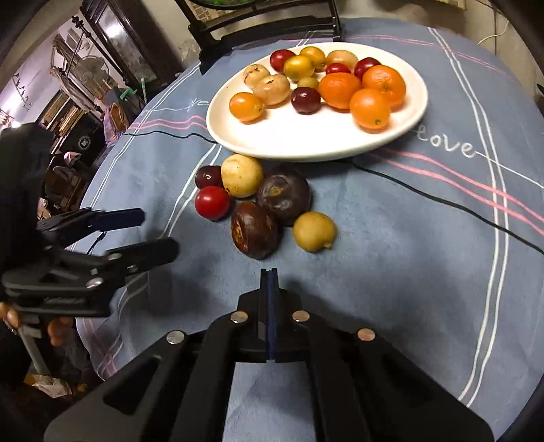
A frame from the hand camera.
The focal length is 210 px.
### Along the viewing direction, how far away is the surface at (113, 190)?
31.1cm

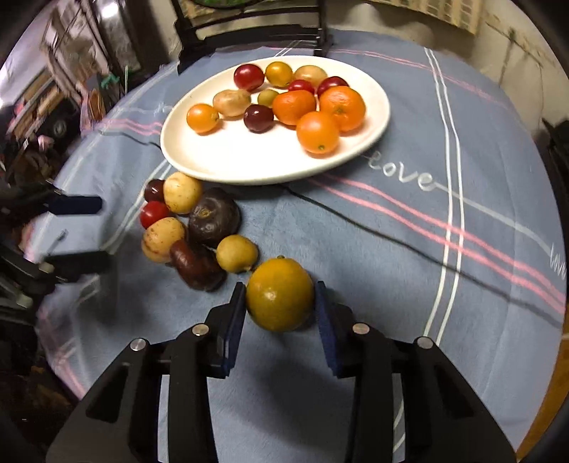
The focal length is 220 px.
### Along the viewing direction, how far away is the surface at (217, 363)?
6.4cm

